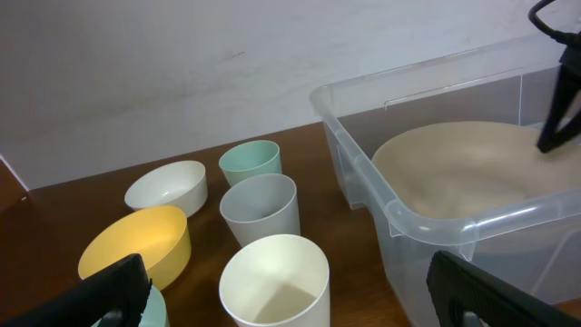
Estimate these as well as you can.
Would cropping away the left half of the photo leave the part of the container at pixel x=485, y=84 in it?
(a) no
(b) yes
b
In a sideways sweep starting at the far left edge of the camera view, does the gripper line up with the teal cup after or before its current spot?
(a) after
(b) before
b
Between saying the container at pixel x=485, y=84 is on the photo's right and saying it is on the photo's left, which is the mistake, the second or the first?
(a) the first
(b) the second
b
